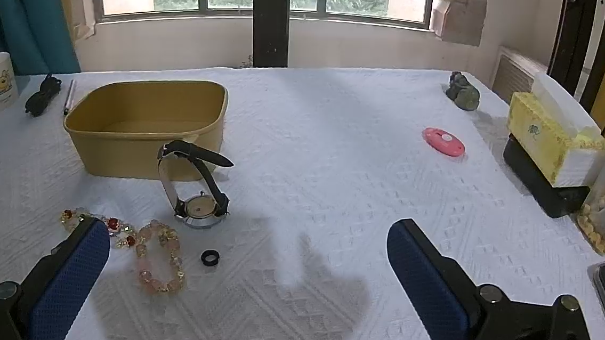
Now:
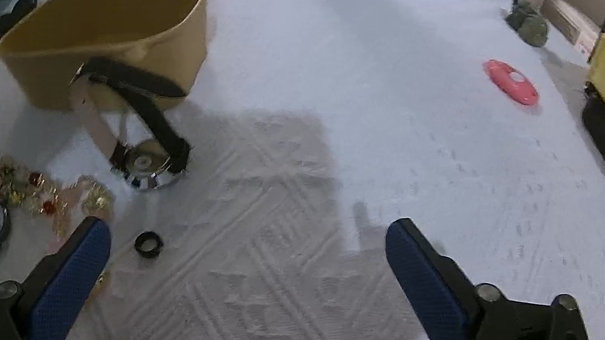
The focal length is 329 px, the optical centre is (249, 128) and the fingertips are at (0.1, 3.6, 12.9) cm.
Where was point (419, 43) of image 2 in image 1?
[373, 123]
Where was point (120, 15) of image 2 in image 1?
[153, 106]
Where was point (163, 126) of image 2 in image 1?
[214, 186]
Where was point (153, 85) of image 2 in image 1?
[215, 159]
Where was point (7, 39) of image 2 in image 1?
[68, 118]
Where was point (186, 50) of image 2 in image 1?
[216, 136]
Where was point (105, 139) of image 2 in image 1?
[172, 195]
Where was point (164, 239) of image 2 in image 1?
[220, 254]
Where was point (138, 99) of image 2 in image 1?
[204, 168]
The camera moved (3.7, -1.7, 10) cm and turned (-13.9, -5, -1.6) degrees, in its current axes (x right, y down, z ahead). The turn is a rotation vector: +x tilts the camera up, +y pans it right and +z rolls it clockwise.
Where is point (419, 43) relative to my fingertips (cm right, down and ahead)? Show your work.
Same point in image 1: (373, 123)
Lens distortion: too large to triangulate
Depth: about 25.1 cm
Right of the camera: about 14.8 cm
Down from the camera: about -7.3 cm
Offset = (right, down, depth) - fingertips = (14.8, -7.3, 25.1) - (0.1, 3.6, 12.9) = (14.7, -10.9, 12.2) cm
Would closing now pinch that exact spot? no
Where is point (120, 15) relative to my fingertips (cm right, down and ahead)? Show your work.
Same point in image 1: (153, 106)
Lens distortion: too large to triangulate
Depth: about 26.6 cm
Right of the camera: about -11.6 cm
Down from the camera: about -10.2 cm
Offset = (right, down, depth) - fingertips = (-11.6, -10.2, 26.6) - (0.1, 3.6, 12.9) = (-11.7, -13.8, 13.7) cm
Would closing now pinch that exact spot? no
